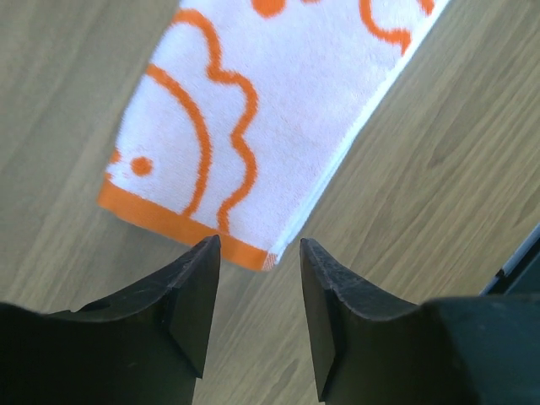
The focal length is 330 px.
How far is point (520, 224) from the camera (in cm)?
25.3
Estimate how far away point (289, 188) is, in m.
0.204
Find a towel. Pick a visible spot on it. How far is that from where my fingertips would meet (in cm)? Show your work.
Where the fingertips would meet: at (259, 243), depth ≈ 14.9 cm
Towel: at (257, 92), depth ≈ 18.8 cm
Forward = object depth − fingertip depth = 18.8 − 14.9 = 3.9 cm
Right of the fingertips ≈ -0.3 cm
Down from the fingertips ≈ -8.2 cm
Straight-line distance = √(forward² + right² + down²) = √(3.9² + (-0.3)² + (-8.2)²) = 9.1 cm
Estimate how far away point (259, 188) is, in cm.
20.2
